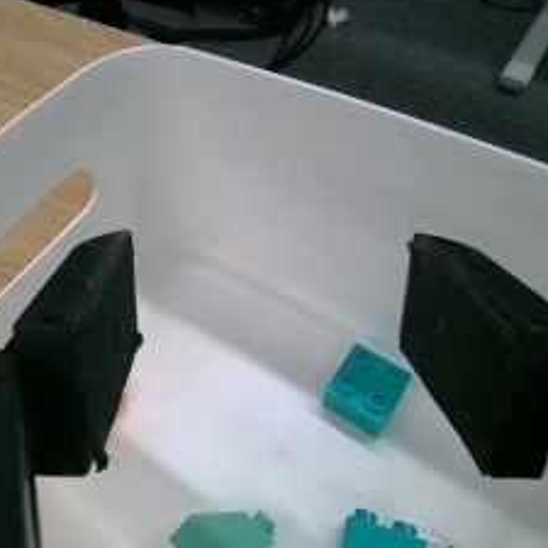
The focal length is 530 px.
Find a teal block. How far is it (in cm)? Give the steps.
Pixel: (366, 386)
Opposite edges: (349, 418), (382, 359)
Span in pixels = √((382 - 349)² + (418 - 359)²) = 68 px
True span ≈ 3.3 cm
Distance = focal length · true span / span in pixels = 530 · 3.3 / 68 = 25.7 cm
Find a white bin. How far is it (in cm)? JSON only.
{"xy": [274, 183], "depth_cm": 24.5}
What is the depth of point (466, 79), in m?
1.476
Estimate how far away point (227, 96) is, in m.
0.222
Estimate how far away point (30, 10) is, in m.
0.532
